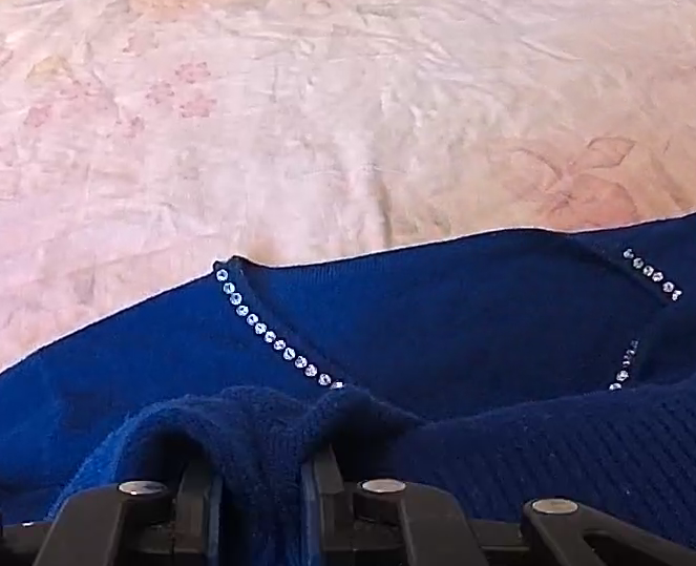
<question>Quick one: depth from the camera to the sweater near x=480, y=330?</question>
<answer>32.3 cm</answer>
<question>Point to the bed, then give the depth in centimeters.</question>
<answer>x=165, y=109, 46.1 cm</answer>
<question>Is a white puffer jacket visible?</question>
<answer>No</answer>
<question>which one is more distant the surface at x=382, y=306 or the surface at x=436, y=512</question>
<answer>The surface at x=382, y=306</answer>
